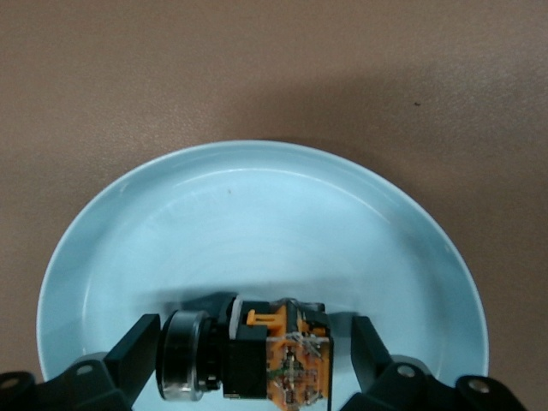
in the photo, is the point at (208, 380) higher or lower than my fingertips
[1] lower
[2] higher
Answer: [1]
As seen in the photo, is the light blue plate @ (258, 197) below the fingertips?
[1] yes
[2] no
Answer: [2]
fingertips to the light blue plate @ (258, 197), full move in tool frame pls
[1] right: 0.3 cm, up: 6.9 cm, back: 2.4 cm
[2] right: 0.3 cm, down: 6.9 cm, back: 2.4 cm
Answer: [1]
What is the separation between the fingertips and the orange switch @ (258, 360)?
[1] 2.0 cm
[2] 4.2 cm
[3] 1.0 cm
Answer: [2]
